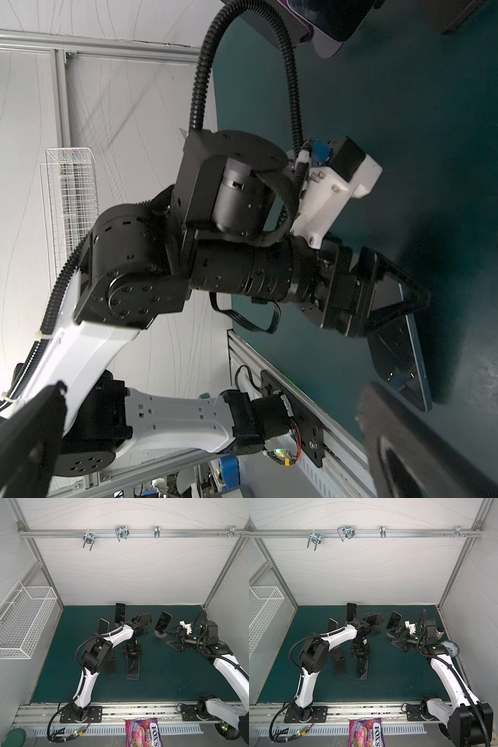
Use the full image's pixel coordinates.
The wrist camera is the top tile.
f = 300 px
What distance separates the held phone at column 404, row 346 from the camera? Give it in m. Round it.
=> 0.29
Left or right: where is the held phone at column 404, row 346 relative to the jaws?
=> right
